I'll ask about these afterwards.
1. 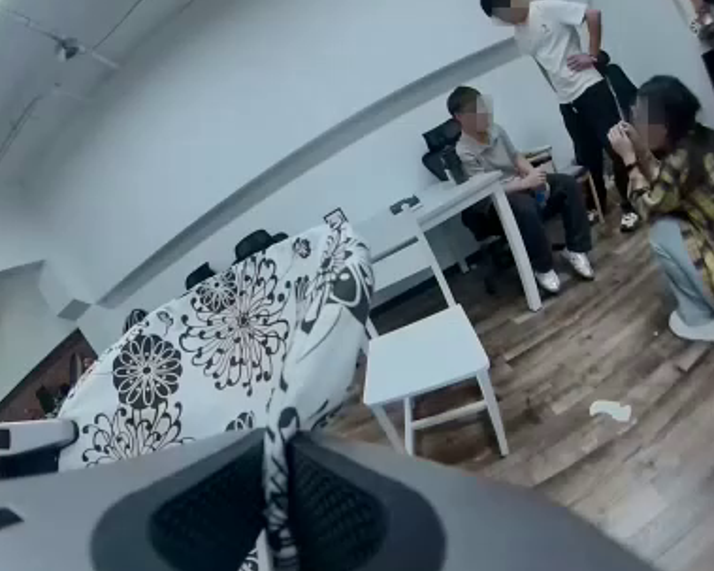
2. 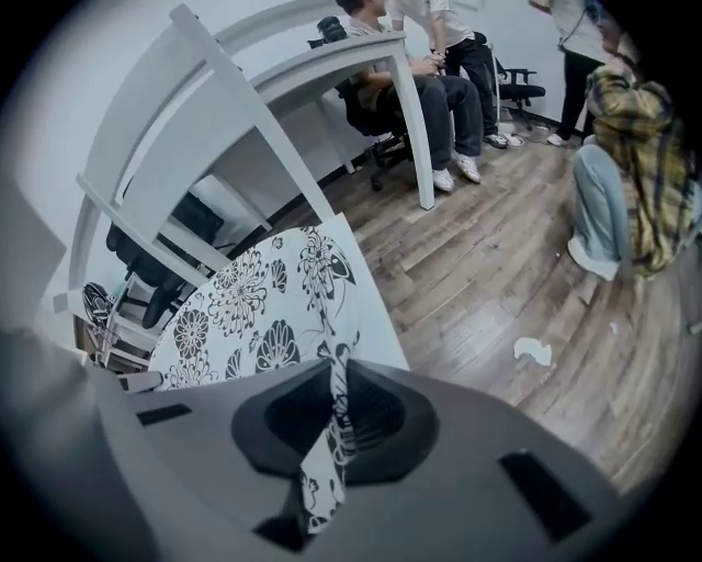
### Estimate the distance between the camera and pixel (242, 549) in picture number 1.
7.5cm.

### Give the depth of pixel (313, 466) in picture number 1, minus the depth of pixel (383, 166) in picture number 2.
-101.4cm.

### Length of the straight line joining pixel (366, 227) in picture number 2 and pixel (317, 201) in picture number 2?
65.1cm.

